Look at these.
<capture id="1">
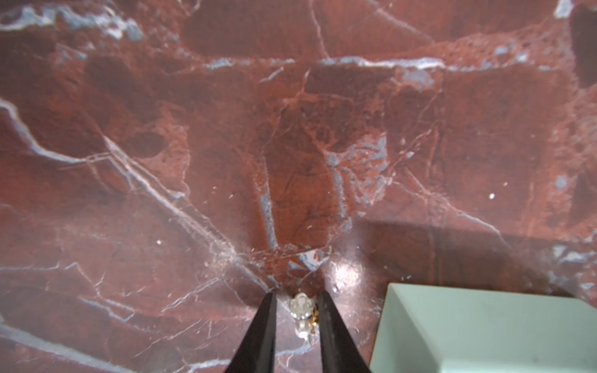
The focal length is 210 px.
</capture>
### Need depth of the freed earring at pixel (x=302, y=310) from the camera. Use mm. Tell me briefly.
It's roughly 93 millimeters from the lens.

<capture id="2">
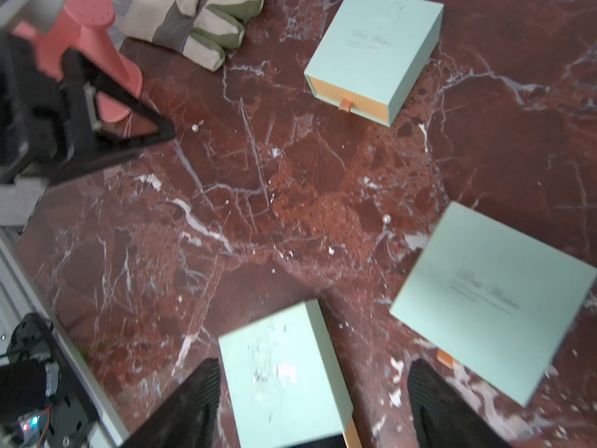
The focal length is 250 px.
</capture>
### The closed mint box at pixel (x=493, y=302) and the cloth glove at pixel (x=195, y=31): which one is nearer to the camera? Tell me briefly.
It looks like the closed mint box is nearer.

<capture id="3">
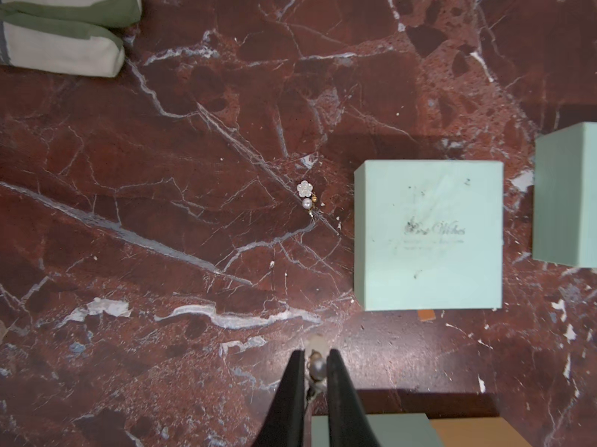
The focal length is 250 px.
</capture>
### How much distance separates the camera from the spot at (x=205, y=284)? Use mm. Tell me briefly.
Roughly 198 millimeters.

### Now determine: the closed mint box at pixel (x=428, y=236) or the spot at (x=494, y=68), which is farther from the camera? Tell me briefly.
Farther: the spot at (x=494, y=68)

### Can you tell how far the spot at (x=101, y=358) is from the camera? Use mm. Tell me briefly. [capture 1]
The depth is 104 millimeters.

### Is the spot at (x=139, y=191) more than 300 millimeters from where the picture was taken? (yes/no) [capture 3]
no

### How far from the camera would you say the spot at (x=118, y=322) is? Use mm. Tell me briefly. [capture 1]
Looks like 99 millimeters.

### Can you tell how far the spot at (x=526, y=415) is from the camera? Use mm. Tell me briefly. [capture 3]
Maybe 192 millimeters.

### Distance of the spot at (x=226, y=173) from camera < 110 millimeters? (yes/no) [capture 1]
yes

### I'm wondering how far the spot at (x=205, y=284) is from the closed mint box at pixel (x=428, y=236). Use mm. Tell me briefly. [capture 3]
About 164 millimeters apart.

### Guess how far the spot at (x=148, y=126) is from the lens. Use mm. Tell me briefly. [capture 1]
It's roughly 77 millimeters from the lens.

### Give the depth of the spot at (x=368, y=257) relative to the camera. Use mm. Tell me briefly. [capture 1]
92 millimeters or so.

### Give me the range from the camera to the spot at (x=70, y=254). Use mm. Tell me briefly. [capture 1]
Around 90 millimeters.

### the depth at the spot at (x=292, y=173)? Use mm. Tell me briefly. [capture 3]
194 millimeters from the camera.

